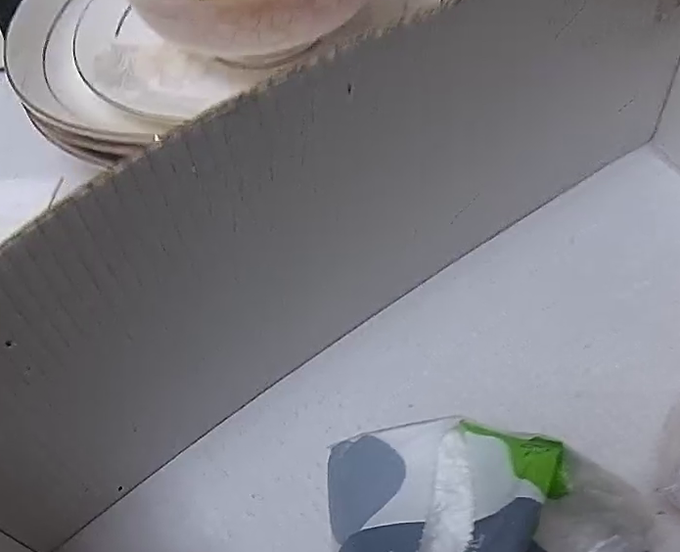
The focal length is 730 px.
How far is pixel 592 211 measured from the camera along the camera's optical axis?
0.26 metres

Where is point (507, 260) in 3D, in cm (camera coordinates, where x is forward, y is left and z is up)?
(24.8, -5.7, 0.6)

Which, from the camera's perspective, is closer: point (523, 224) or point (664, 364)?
point (664, 364)

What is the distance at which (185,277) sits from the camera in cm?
17.0

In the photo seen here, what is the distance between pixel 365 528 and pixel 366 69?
4.12 inches

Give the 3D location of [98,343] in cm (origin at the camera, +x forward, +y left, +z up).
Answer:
(16.3, 5.6, -1.3)

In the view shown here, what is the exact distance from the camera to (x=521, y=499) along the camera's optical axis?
145 millimetres

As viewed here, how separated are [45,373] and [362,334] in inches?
4.28

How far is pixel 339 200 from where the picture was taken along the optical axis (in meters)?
0.19

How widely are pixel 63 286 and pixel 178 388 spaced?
58 millimetres

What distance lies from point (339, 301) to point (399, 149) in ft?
0.17

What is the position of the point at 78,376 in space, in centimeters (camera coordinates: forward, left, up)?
(16.6, 6.3, -2.1)

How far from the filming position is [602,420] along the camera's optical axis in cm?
21.2

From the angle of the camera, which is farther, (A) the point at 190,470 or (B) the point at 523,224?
(B) the point at 523,224

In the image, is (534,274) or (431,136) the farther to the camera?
(534,274)

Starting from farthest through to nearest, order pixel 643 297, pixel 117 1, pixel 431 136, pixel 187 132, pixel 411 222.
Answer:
pixel 117 1 → pixel 643 297 → pixel 411 222 → pixel 431 136 → pixel 187 132

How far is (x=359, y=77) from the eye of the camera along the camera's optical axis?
164 mm

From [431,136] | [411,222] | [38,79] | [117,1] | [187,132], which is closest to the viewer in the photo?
[187,132]

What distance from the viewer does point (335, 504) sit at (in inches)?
6.78

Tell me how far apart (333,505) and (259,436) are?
0.05 metres

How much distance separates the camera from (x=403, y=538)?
0.502 ft

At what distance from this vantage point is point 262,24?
0.756 feet

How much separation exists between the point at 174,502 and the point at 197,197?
9.8cm
